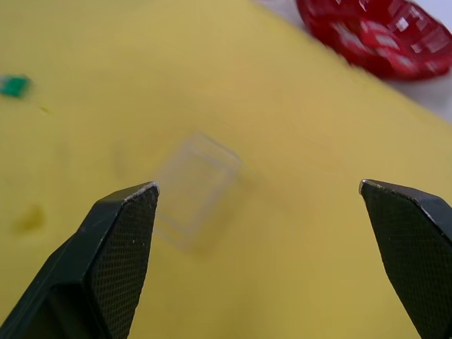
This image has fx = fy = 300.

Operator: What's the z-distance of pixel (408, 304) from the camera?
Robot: 7.6 cm.
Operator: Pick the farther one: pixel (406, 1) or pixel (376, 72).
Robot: Pixel (406, 1).
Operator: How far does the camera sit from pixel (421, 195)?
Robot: 7.5 cm.
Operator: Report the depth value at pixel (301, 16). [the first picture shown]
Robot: 37.5 cm.
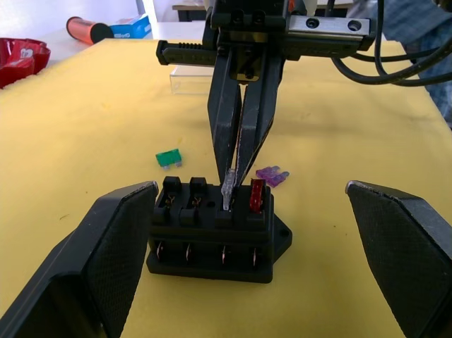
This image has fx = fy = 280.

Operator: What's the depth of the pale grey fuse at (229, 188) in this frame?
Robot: 13.5 cm.
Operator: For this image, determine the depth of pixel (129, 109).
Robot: 29.5 cm.
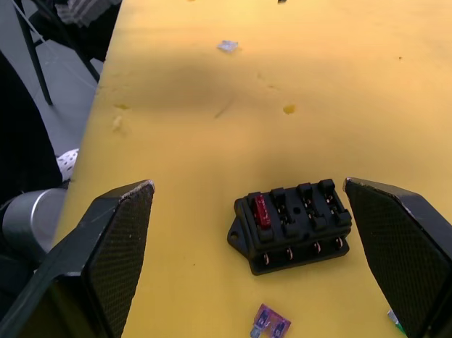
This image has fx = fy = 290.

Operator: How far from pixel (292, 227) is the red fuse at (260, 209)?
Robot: 2.0 cm.
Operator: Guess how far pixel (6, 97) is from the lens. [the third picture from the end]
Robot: 19.2 cm.
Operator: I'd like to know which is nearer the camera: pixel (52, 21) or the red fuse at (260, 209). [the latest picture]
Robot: The red fuse at (260, 209).
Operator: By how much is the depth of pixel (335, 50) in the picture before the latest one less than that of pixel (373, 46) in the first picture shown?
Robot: 20.3 cm.
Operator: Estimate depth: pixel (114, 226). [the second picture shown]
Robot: 6.8 cm.
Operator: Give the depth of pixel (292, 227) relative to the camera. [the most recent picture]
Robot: 16.0 cm.
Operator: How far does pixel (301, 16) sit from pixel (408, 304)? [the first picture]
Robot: 38.0 cm.
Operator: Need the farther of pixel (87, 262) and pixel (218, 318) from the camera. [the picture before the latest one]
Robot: Pixel (218, 318).
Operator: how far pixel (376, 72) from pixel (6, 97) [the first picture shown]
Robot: 35.2 cm.
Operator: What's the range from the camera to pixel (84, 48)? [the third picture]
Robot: 97.1 cm.
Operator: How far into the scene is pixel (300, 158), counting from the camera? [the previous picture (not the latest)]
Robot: 20.4 cm.
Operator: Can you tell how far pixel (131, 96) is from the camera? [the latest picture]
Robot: 26.2 cm.
